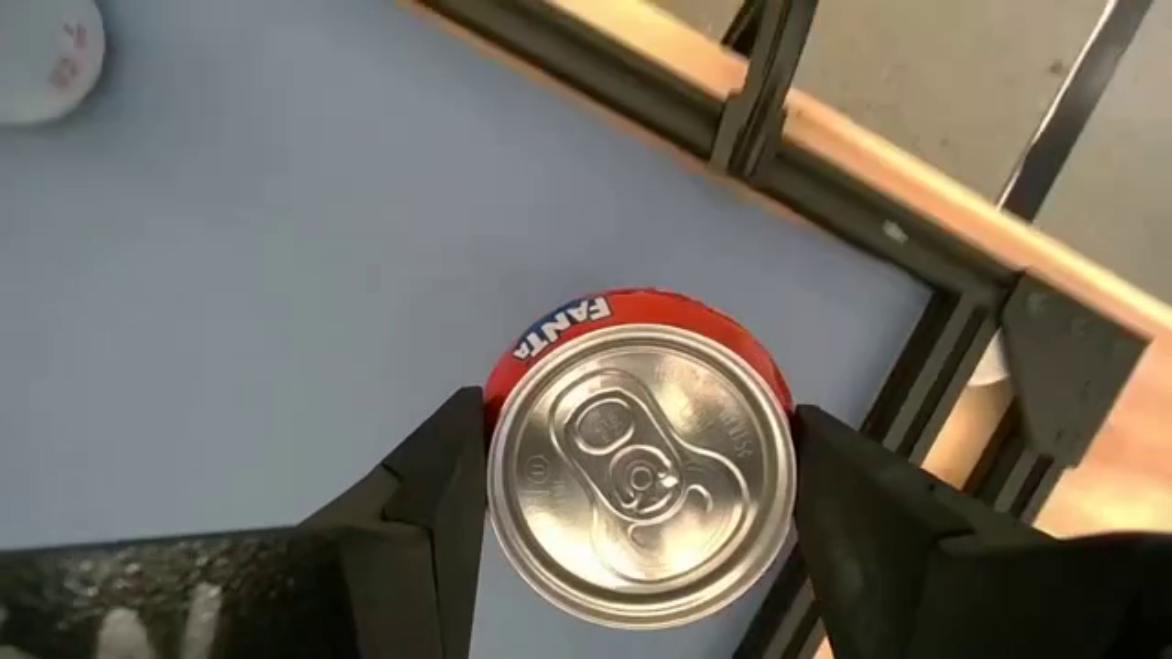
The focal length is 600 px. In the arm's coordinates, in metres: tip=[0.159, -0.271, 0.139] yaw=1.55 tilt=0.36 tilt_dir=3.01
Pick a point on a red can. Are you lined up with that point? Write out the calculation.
Red can: at (640, 465)
Spot straight below the gripper: (651, 433)
Gap right in the picture ≈ -0.004 m
Gap up in the picture ≈ -0.004 m
Picture right, in the arm's axes = (cos(yaw), sin(yaw)) = (cos(1.55), sin(1.55)) = (0.021, 1.000)
Picture up, in the arm's axes = (-sin(yaw), cos(yaw)) = (-1.000, 0.021)
Move = gap right × picture right + gap up × picture up = -0.004 × (0.021, 1.000) + (-0.004) × (-1.000, 0.021) = (0.004, -0.004) m
New position = tip + move = (0.159, -0.271) + (0.004, -0.004) = (0.163, -0.275) m
Distance to move = √(0.004² + (-0.004)²) = 0.006 m
Lined up (within 0.02 m)? 0.006 < 0.02, so yes
